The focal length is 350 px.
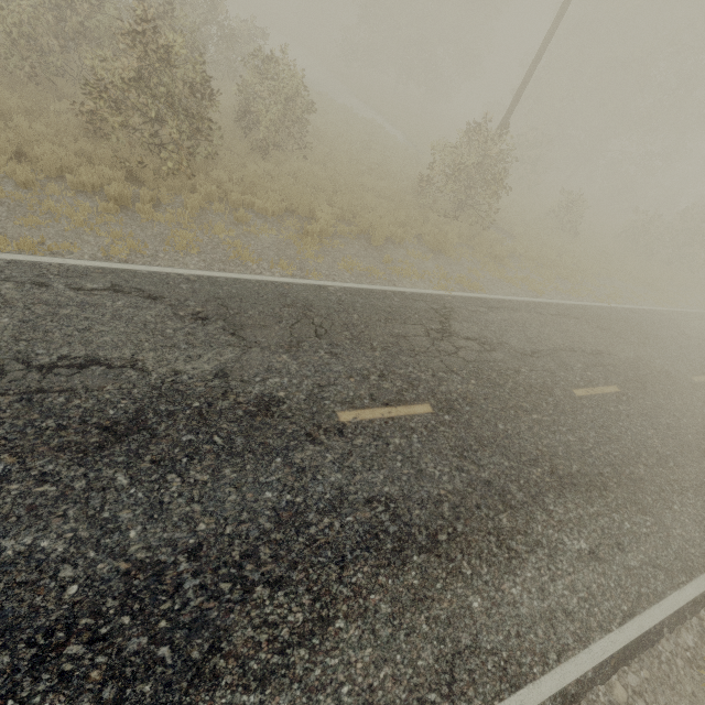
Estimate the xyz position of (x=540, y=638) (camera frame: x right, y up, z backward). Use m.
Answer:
(2.26, -3.44, -4.24)

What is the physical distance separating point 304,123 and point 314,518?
48.3 ft

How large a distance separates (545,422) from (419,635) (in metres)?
4.70

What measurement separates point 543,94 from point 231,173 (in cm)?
2560

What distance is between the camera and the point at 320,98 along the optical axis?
21.3 metres

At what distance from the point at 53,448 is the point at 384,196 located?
42.3 ft

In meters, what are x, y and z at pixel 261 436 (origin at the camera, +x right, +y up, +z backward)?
(-1.23, -1.14, -4.77)

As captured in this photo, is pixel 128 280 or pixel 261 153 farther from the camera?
pixel 261 153

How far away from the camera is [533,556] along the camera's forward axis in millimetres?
4914

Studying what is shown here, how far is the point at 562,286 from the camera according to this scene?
13.3 m

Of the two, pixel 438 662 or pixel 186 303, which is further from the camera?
pixel 186 303

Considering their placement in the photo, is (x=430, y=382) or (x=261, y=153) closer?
(x=430, y=382)

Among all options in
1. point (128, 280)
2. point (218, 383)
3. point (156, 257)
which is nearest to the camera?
point (218, 383)

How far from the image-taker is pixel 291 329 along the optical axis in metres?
6.48

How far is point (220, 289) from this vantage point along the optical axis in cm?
672

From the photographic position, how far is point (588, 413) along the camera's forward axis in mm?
7629

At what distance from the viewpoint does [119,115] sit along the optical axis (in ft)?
27.7

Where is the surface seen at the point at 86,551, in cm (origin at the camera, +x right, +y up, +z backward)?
(-255, -190, -338)

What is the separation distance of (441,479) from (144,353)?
472 cm

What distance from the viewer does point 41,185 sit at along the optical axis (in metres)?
7.46

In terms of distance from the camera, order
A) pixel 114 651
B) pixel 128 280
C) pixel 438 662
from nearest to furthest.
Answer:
1. pixel 114 651
2. pixel 438 662
3. pixel 128 280
